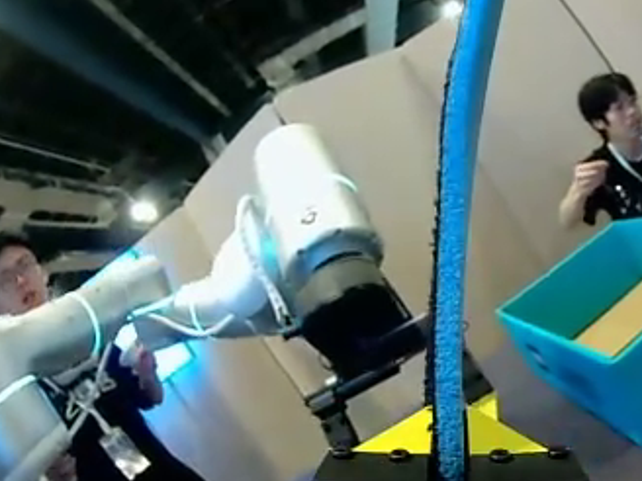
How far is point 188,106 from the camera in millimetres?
5776

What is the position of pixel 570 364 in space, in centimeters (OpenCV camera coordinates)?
(28.7, 15.0, 40.5)

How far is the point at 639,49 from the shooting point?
4.330ft

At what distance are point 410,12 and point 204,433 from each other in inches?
234.09

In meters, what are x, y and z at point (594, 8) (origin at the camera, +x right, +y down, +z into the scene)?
(1.161, -1.129, 1.384)

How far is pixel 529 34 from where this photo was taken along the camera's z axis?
1.56 m

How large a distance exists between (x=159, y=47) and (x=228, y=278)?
5342mm

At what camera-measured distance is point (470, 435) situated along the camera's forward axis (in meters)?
0.09

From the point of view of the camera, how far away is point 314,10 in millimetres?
5173

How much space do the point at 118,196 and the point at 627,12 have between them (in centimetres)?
697.1

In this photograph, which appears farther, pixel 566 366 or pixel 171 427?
pixel 171 427

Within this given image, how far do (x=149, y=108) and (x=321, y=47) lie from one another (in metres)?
2.64

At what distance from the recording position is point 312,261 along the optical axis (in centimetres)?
30.8

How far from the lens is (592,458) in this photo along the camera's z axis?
354 mm

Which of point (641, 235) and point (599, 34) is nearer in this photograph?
point (641, 235)

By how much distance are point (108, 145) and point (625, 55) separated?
6.22 metres

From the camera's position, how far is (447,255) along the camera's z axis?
84 millimetres

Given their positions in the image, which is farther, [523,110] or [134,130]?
[134,130]

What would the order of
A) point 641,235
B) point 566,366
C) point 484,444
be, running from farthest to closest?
point 641,235 > point 566,366 > point 484,444

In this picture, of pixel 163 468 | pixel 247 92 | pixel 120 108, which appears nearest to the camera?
pixel 163 468

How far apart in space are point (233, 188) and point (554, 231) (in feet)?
4.90

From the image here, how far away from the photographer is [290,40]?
5.48 meters

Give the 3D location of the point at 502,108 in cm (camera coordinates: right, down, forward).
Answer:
(78.5, -61.4, 166.8)
